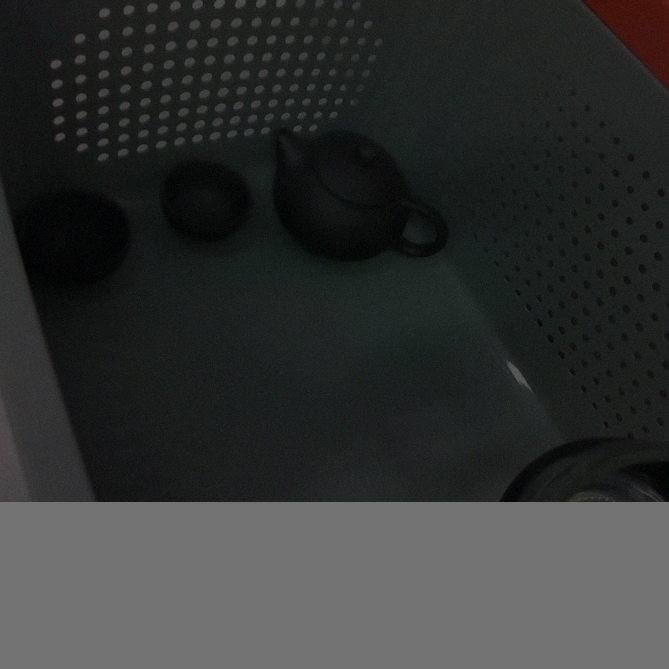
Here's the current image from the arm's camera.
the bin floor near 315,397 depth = 311 mm
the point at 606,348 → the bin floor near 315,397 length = 142 mm
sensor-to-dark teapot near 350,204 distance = 327 mm
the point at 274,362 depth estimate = 314 mm
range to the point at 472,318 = 367 mm
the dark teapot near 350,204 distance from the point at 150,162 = 107 mm
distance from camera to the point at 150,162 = 331 mm
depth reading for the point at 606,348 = 306 mm
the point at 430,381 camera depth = 336 mm
